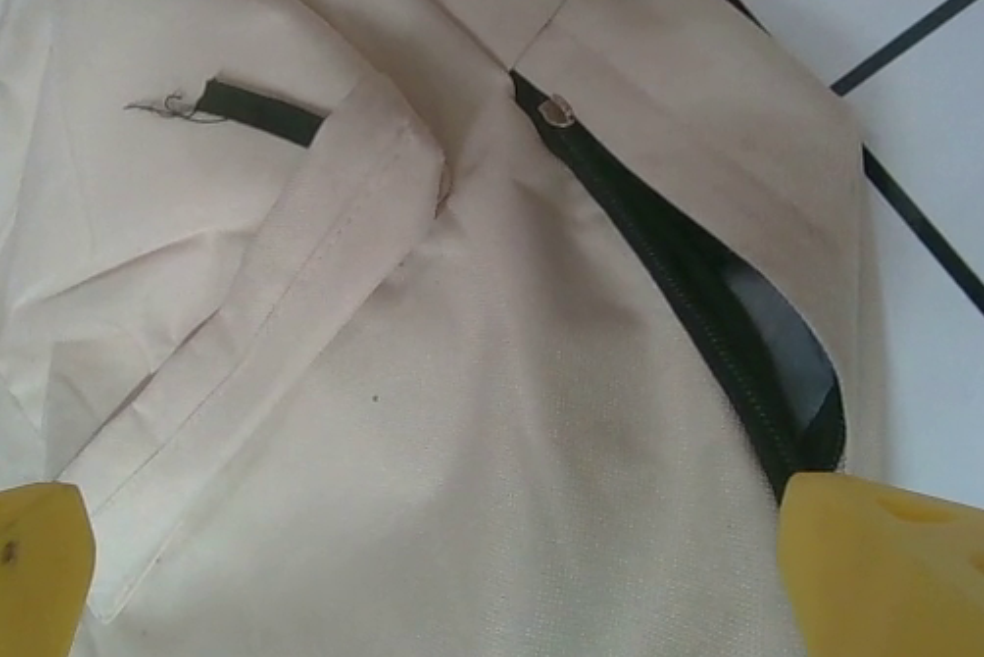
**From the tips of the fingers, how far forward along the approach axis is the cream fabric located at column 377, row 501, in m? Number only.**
0.088

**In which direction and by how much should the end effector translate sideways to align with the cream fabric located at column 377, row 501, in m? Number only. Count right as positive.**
-0.013

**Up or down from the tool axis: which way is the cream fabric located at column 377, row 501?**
down

